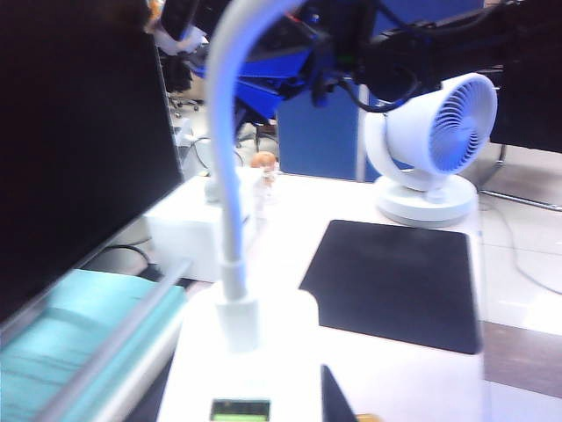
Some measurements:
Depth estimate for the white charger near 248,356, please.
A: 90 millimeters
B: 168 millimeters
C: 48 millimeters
A
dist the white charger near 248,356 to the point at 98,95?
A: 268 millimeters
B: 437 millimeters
B
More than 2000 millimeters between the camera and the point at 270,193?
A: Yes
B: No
B
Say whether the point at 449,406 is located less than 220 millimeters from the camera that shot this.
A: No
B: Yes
A
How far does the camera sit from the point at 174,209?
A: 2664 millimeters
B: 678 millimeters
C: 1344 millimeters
B
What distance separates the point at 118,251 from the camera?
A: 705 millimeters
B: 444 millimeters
A
